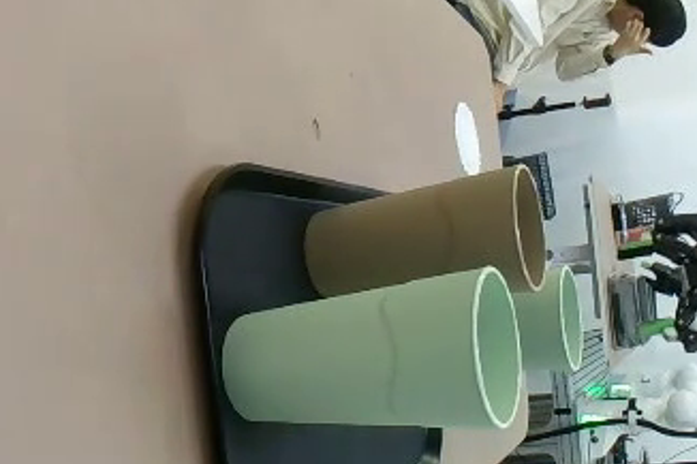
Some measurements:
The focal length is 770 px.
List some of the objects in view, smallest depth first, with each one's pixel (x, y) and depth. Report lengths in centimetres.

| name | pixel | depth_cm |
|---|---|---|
| light green cup | [437, 351] | 38.2 |
| brown cup | [492, 219] | 48.0 |
| light green cup | [550, 323] | 59.5 |
| white round disc | [465, 127] | 95.1 |
| white table | [597, 257] | 233.1 |

